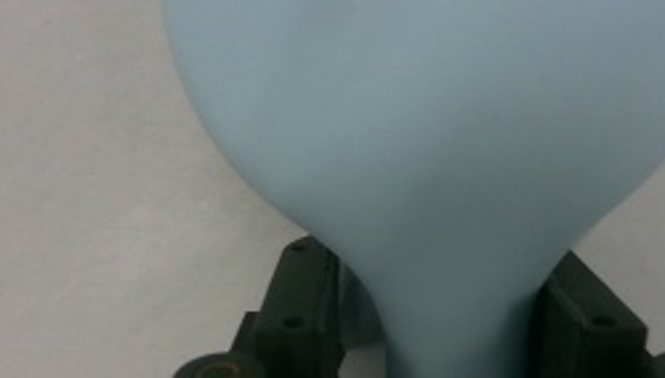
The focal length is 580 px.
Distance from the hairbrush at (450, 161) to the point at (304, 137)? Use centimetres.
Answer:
1.7 cm
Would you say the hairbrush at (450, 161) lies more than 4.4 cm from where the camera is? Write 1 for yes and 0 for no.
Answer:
1
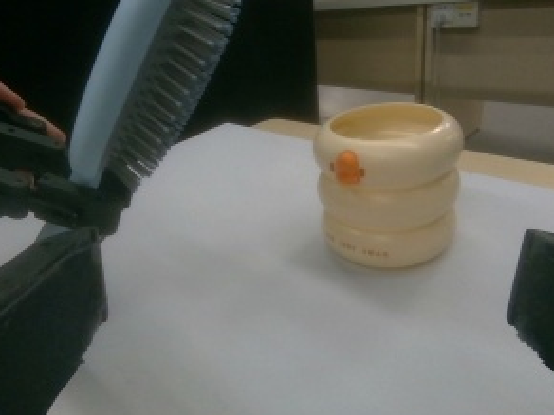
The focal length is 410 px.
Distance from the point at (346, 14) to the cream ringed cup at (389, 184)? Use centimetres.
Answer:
181.5 cm
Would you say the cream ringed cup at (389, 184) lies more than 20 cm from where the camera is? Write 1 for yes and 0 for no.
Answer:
1
